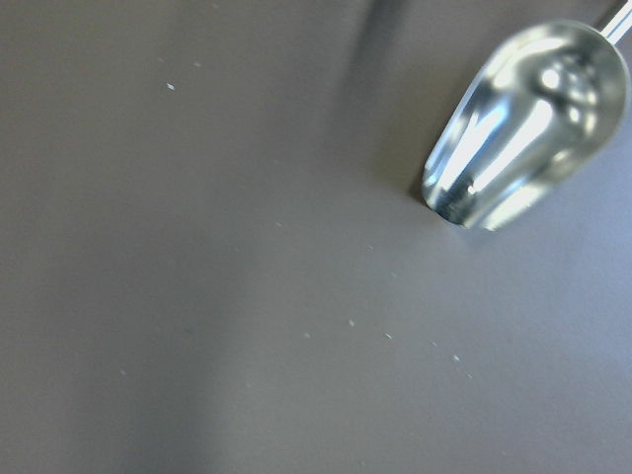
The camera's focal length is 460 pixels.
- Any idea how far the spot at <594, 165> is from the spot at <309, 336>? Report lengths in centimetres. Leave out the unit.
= 25
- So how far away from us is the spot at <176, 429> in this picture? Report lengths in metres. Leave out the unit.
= 0.30
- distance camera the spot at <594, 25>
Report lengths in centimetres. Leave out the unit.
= 34
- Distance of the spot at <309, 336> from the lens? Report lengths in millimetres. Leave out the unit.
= 316
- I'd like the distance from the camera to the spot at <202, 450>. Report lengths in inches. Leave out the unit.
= 12
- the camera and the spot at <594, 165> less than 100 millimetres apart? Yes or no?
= No
